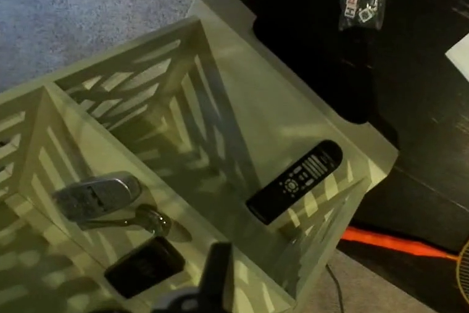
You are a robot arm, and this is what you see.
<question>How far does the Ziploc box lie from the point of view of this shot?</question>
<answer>not in view</answer>
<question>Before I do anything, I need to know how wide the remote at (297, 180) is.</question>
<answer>approximately 5cm</answer>
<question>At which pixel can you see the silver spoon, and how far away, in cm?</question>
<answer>(152, 220), 53cm</answer>
